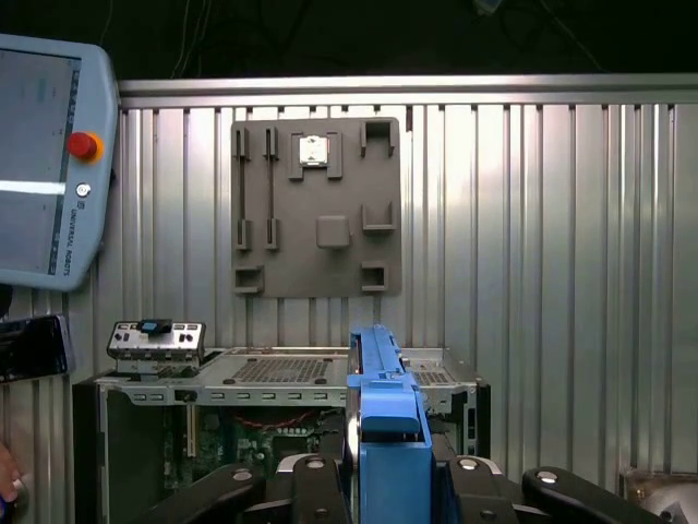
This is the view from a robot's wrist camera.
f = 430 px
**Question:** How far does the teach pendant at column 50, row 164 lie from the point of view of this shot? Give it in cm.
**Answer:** 51.1

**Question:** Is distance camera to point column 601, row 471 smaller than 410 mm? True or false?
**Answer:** false

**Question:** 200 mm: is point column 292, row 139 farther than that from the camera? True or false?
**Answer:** true

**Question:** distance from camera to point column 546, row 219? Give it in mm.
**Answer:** 528

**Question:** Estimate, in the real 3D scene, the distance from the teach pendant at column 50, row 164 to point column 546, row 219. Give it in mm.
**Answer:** 604

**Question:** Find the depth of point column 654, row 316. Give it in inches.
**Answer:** 20.7

